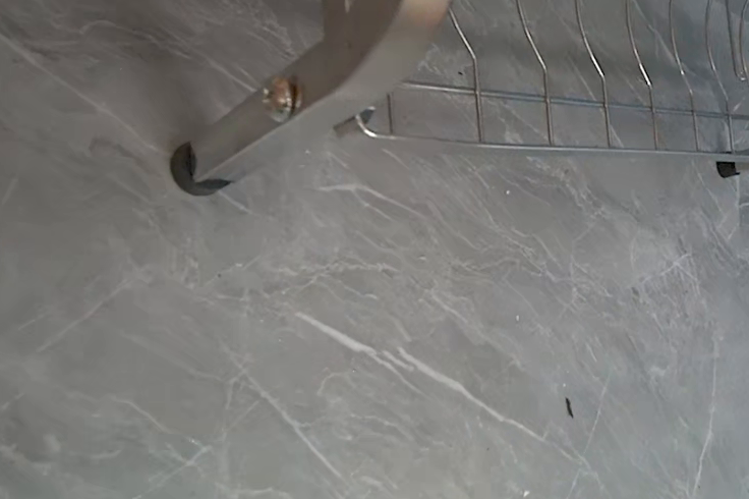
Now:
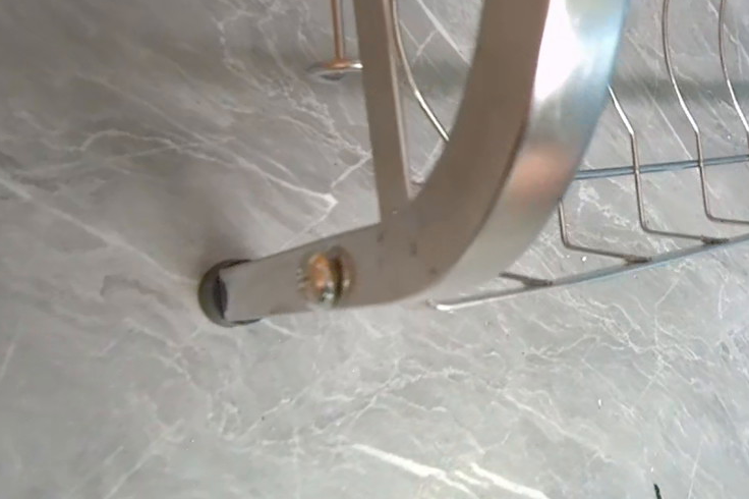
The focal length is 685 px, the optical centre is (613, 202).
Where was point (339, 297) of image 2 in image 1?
[293, 112]
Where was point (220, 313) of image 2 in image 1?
[189, 176]
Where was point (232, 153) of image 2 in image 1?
[204, 54]
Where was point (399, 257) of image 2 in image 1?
[339, 50]
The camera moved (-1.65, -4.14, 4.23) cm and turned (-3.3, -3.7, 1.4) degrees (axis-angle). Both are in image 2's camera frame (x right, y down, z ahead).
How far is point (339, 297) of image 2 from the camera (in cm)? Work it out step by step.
Match in image 1: (293, 112)
Lens distortion: small
With the camera's turn undone = (293, 112) rotated by (3.3, 3.7, -1.4) degrees = (340, 82)
Parallax in y = 82 − 297 = -215 px
Pixels from centre = 82 − 202 = -120 px
Depth = (focal length × move down − pixels from centre × move ahead) / parallax = (685 × (-4.14) − (-120) × 4.23) / (-215) = (-2835.9 − (-507.6)) / (-215) = -2328.3 / (-215) = 10.8 cm
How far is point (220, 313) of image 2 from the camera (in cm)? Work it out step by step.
Match in image 1: (189, 176)
Lens distortion: small, but non-square pixels can throw off triangulation
Depth by eye ≈ 17.0 cm
